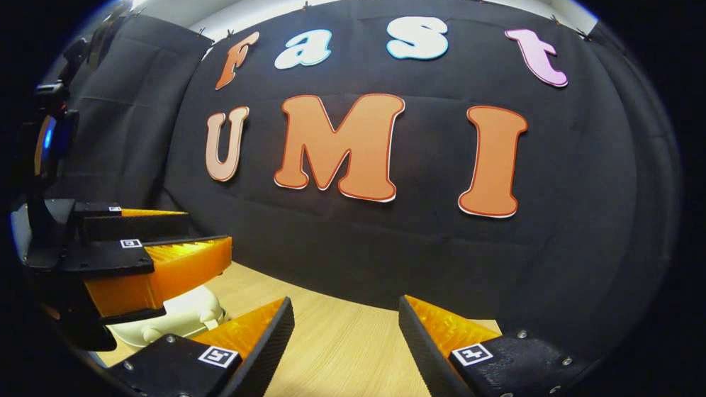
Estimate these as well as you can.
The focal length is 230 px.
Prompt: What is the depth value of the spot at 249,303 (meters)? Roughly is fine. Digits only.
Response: 0.55

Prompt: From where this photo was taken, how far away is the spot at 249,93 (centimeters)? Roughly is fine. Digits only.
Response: 70

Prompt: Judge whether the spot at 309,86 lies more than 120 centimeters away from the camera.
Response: No

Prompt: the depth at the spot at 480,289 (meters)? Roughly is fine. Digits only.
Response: 0.50

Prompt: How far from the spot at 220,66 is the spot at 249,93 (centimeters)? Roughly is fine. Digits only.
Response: 41

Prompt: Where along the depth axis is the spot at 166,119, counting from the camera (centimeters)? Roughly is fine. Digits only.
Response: 82

